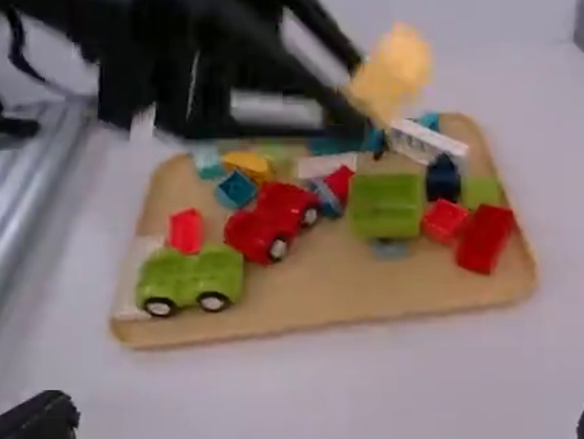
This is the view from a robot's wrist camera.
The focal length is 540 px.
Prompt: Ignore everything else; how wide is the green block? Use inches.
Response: 2.8 inches.

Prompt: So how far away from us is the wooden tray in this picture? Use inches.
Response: 18.2 inches.

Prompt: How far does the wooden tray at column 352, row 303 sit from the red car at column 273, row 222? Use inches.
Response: 4.4 inches.

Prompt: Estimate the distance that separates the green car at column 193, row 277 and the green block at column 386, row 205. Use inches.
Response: 7.4 inches.

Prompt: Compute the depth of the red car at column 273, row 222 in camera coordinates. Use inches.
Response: 20.1 inches.

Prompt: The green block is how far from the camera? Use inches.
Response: 19.3 inches.

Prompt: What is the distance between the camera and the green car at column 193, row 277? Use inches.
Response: 19.1 inches.

